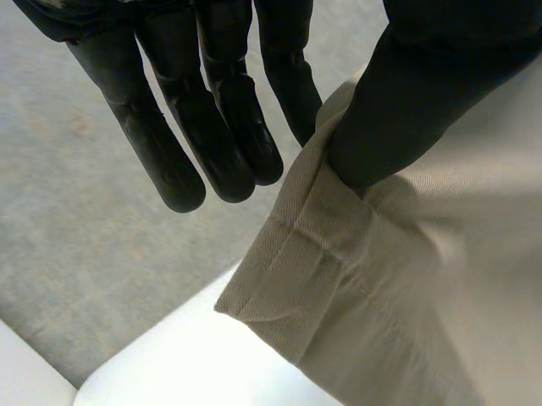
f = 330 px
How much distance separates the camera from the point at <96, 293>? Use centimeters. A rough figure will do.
66 cm from the camera.
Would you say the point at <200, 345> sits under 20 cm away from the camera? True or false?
false
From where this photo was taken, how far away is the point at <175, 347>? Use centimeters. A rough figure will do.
The point at <175, 347> sits about 57 cm away.
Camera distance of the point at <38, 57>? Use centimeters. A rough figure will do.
Its depth is about 57 cm.
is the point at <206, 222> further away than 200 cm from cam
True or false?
false
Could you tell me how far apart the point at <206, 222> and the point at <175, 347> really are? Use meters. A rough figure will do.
My estimate is 0.25 m.
